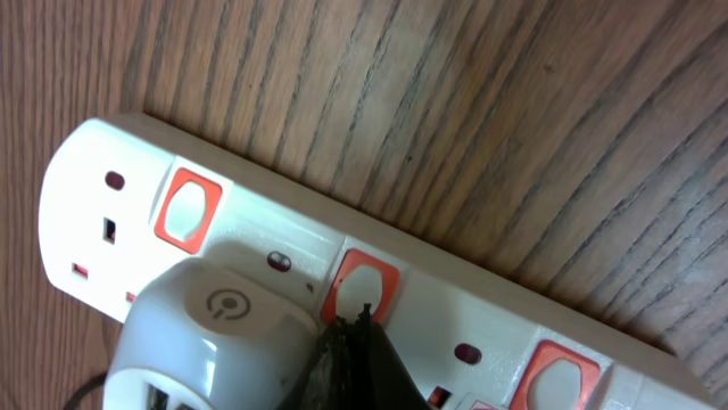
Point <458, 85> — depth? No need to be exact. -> 97 mm
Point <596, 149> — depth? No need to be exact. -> 93 mm
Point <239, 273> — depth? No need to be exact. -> 102 mm
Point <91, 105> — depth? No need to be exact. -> 131 mm
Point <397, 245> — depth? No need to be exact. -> 104 mm
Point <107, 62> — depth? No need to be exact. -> 123 mm
